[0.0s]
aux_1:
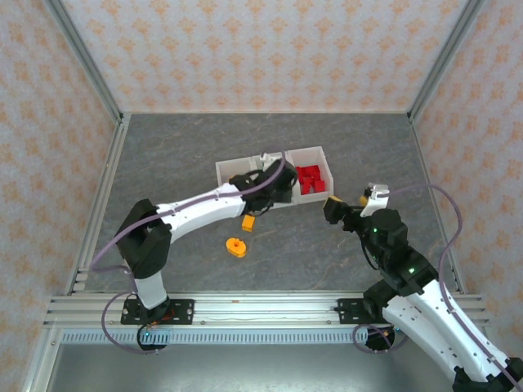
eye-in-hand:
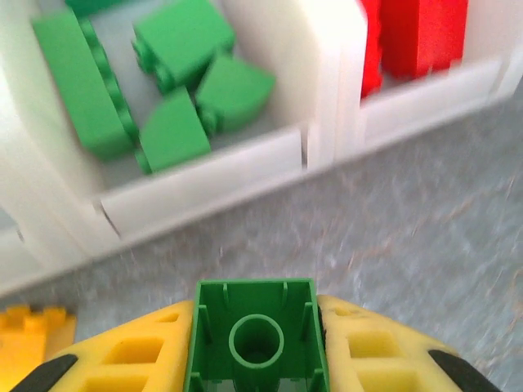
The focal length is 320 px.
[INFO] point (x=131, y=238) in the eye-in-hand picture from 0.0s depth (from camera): 0.139 m
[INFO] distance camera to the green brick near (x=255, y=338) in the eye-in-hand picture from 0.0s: 0.085 m
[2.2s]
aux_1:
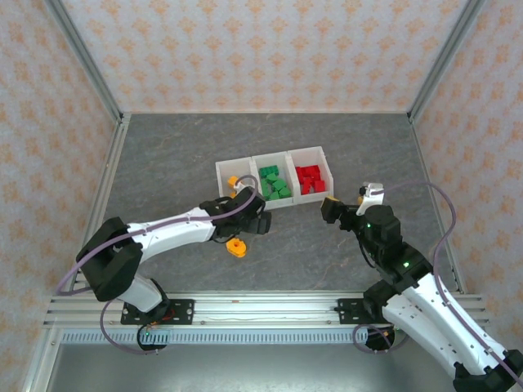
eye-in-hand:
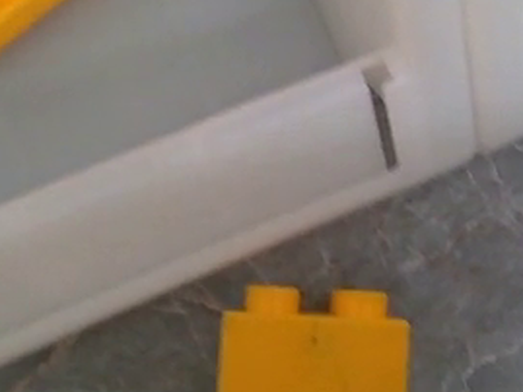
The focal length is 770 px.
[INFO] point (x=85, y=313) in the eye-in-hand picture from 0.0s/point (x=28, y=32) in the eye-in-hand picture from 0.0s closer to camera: Point (x=28, y=32) in the eye-in-hand picture from 0.0s
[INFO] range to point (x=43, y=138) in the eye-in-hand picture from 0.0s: 0.106 m
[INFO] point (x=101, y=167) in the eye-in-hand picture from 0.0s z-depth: 0.166 m
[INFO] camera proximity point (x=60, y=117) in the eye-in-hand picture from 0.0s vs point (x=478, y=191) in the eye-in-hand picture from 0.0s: Point (x=60, y=117) in the eye-in-hand picture from 0.0s
